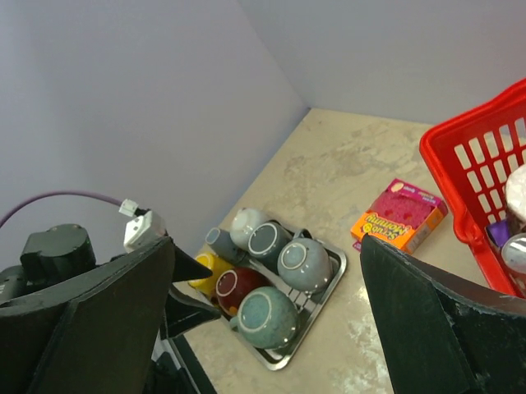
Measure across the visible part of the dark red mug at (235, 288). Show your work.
Actual span ≈ 10.1 cm
Edge pixels: (218, 303), (256, 271)
Span in the image = √((256 - 218)² + (303 - 271)²) = 50 px
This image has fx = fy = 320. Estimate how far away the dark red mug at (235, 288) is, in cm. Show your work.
Distance from the camera = focal length × actual span / span in the image = 320 × 10.1 / 50 = 64.6 cm
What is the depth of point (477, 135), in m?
0.368
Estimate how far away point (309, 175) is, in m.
0.818
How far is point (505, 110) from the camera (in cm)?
34.2
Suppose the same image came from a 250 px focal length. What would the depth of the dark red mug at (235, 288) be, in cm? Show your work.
Distance from the camera = focal length × actual span / span in the image = 250 × 10.1 / 50 = 50.5 cm
